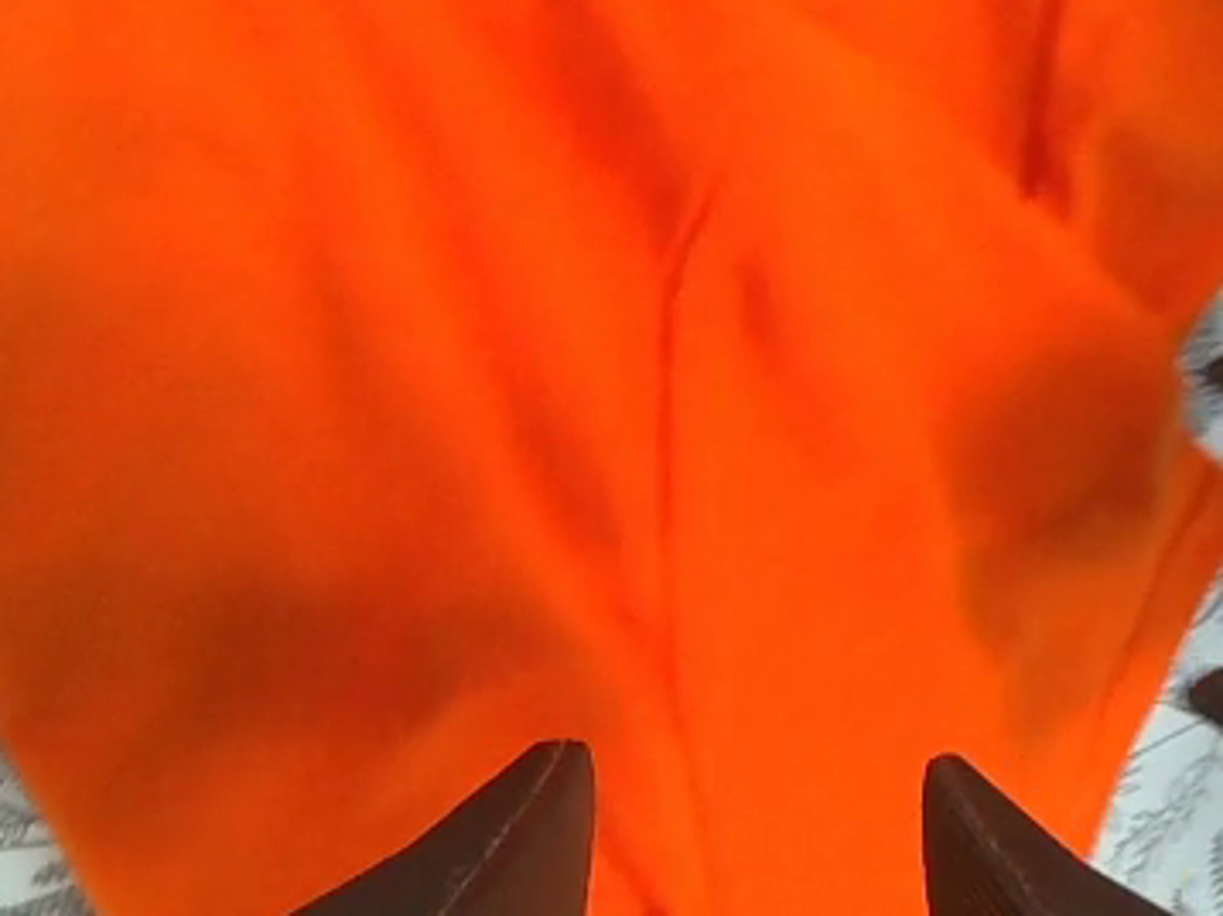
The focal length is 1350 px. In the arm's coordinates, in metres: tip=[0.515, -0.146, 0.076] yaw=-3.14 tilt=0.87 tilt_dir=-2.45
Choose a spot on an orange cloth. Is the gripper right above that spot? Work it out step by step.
Orange cloth: at (500, 268)
Where the gripper would land: (590, 692)
Gap right in the picture ≈ -0.010 m
Gap up in the picture ≈ 0.053 m
Picture right, in the arm's axes = (cos(yaw), sin(yaw)) = (cos(-3.14), sin(-3.14)) = (-1.000, -0.002)
Picture up, in the arm's axes = (-sin(yaw), cos(yaw)) = (0.002, -1.000)
Move = gap right × picture right + gap up × picture up = -0.010 × (-1.000, -0.002) + 0.053 × (0.002, -1.000) = (0.010, -0.053) m
Target = tip + move = (0.515, -0.146) + (0.010, -0.053) = (0.525, -0.199) m
Distance to move = √(0.010² + (-0.053)²) = 0.054 m
Lined up (within 0.02 m)? 0.054 ≥ 0.02, so no
